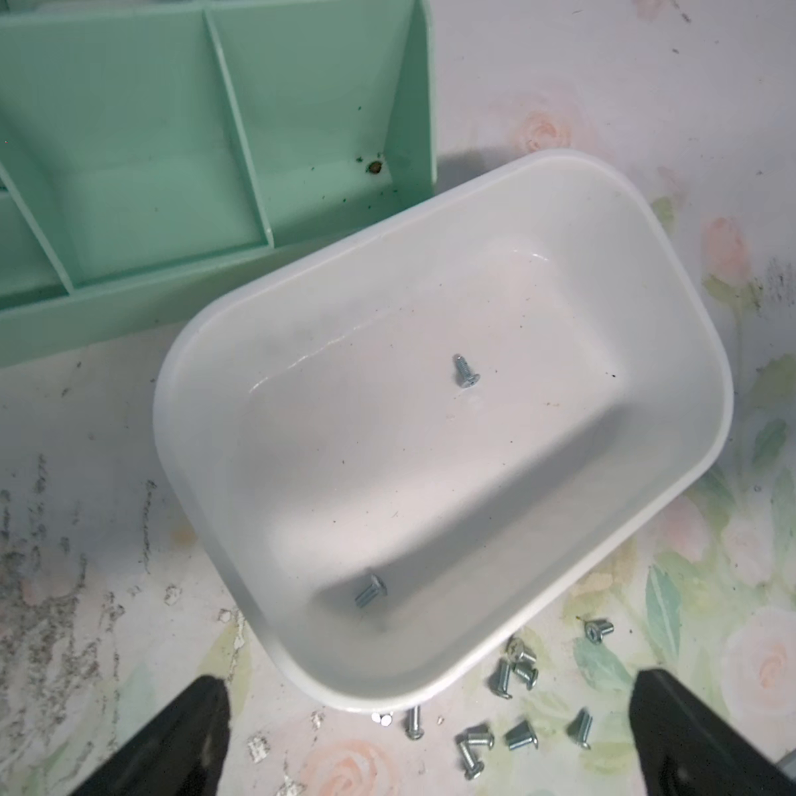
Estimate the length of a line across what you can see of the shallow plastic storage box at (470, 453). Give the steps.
Physical size ≈ 16.3 cm
Endpoints: (349, 238), (552, 599)
Size in the image = √((552 - 349)² + (599 - 238)²) = 414 px
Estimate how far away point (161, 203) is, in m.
0.201
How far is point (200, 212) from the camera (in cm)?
20.5
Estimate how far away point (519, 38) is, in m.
0.297
